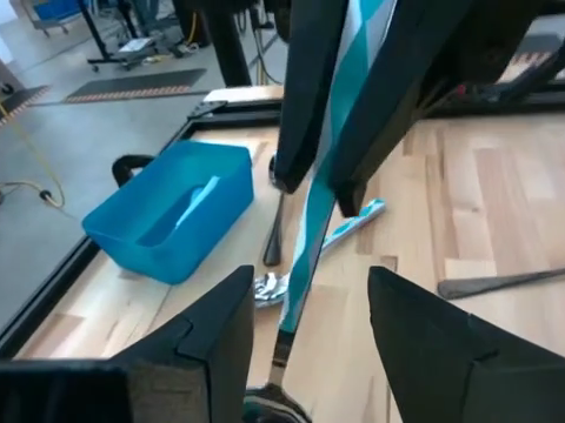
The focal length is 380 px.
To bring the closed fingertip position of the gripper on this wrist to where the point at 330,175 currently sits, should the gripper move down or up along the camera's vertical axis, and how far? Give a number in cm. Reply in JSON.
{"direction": "up", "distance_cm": 2.8}

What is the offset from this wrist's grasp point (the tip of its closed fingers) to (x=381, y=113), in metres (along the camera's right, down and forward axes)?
(0.014, -0.042, -0.023)

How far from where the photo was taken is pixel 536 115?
1.718ft

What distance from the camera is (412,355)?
0.256ft

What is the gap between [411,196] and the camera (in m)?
0.446

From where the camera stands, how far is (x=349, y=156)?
8.5 centimetres

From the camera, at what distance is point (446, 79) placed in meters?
0.115

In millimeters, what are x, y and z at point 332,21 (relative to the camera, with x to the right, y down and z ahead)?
(12, -46, 93)

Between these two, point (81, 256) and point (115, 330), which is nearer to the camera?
point (115, 330)

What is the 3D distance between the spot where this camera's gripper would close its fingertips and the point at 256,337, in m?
0.250

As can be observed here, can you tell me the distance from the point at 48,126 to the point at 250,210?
133.57 inches

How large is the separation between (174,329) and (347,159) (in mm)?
50

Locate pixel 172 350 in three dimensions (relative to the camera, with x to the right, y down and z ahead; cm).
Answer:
(-1.7, 2.2, 6.0)

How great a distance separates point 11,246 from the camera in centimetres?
199.9

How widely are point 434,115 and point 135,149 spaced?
234.6 cm

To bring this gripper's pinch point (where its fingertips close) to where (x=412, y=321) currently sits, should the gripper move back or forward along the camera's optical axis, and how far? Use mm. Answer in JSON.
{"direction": "back", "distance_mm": 32}

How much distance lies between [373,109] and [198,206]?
1.093 ft

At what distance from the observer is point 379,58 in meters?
0.088

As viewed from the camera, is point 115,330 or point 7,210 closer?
point 115,330

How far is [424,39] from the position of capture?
0.087 meters

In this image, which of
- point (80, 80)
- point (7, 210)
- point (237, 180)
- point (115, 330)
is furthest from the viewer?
point (80, 80)

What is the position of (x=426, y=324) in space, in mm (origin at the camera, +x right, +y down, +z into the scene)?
(27, 22, 72)

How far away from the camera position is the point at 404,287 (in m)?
0.090

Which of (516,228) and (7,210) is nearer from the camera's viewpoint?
(516,228)

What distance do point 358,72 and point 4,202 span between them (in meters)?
2.880

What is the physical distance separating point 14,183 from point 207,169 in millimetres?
2601

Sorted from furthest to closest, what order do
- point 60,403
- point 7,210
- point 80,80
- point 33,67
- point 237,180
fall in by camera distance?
1. point 33,67
2. point 80,80
3. point 7,210
4. point 237,180
5. point 60,403
